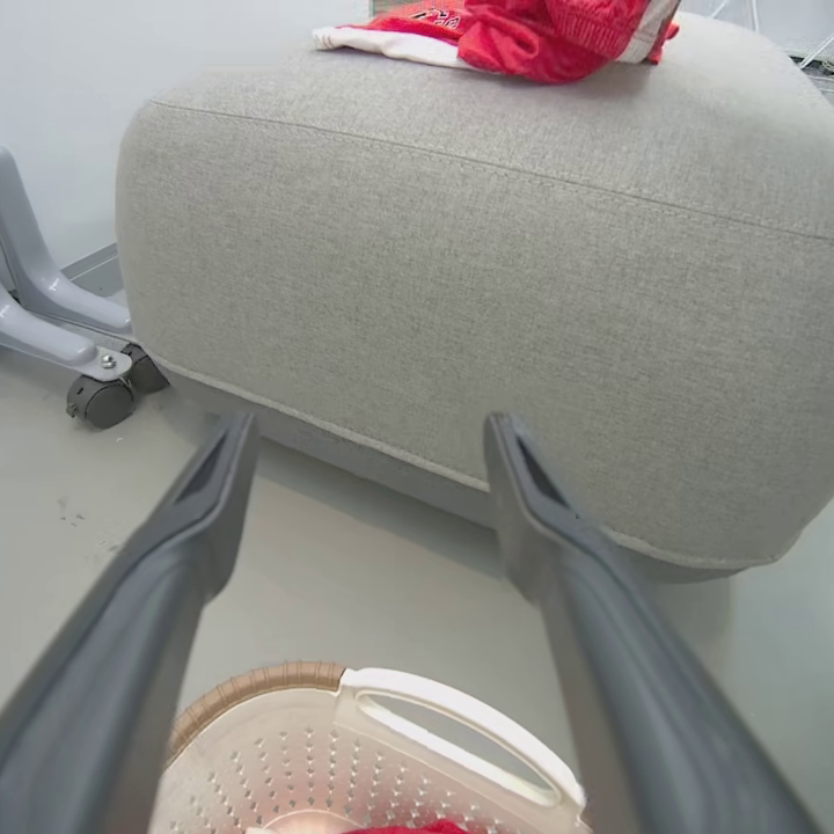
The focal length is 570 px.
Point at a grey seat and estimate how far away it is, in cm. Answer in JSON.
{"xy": [602, 256], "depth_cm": 30.0}
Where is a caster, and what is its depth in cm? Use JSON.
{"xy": [99, 401], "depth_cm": 57.4}
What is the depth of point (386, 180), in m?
0.337
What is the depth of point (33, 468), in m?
0.545
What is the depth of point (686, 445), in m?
0.323
